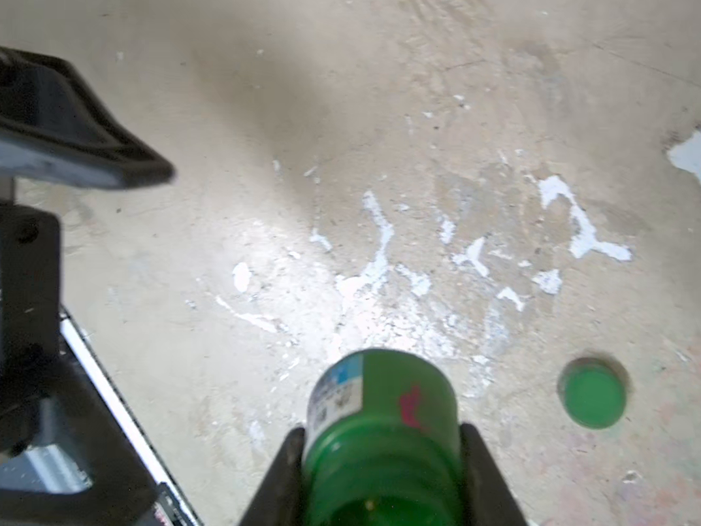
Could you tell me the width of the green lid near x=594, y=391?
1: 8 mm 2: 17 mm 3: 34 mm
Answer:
3
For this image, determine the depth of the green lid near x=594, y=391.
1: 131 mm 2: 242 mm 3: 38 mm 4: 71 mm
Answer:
2
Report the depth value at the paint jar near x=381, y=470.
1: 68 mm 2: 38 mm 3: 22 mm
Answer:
1
